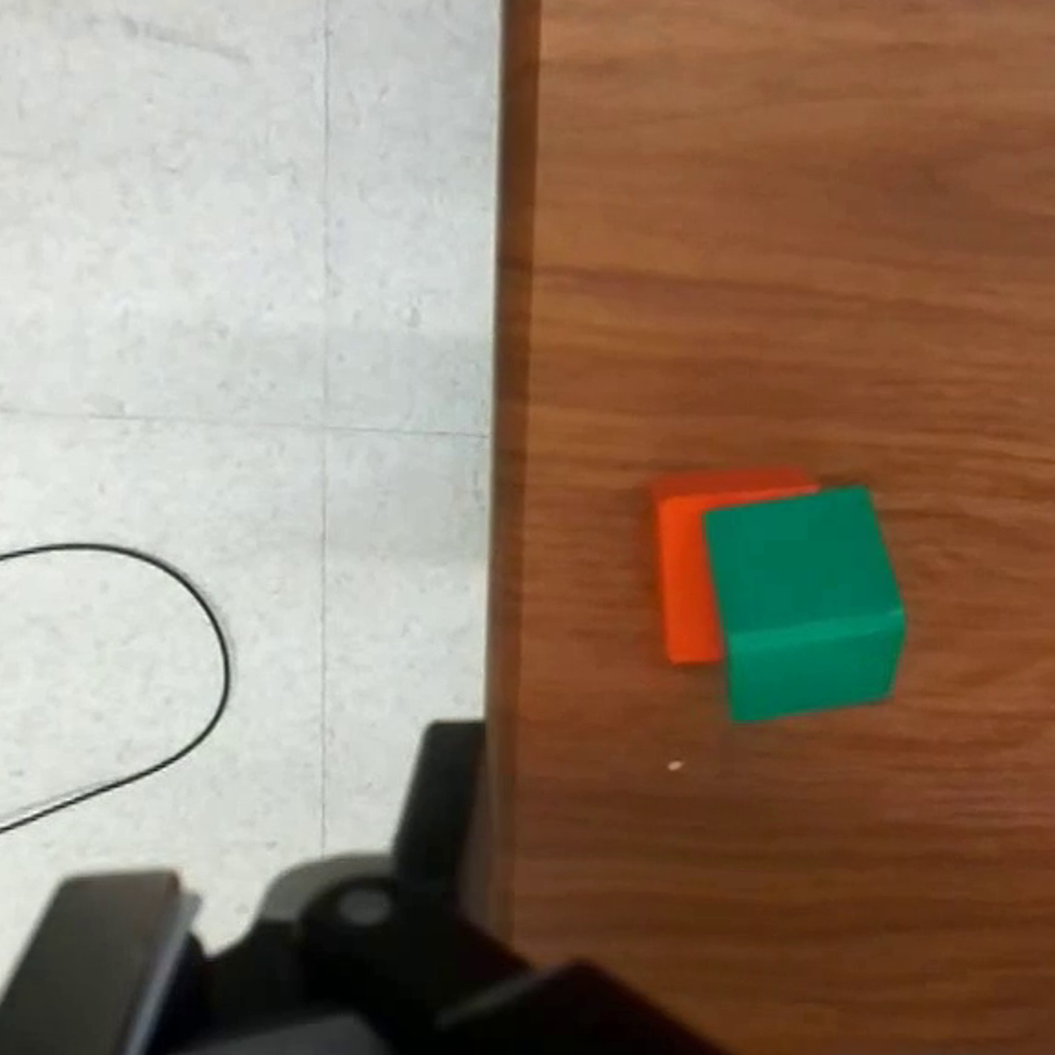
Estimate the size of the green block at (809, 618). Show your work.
Real size ≈ 3.8 cm
Endpoints: (790, 497), (824, 708)
Size in pixels = √((824 − 790)² + (708 − 497)²) = 214 px
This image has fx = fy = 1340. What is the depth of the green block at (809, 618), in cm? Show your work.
Distance = focal length × real size / size in pixels = 1340 × 3.8 / 214 = 23.8 cm
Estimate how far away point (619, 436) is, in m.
0.262
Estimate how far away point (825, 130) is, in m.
0.249
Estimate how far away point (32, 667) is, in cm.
102.4
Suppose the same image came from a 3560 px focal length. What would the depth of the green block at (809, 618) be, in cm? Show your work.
Distance = focal length × real size / size in pixels = 3560 × 3.8 / 214 = 63.2 cm
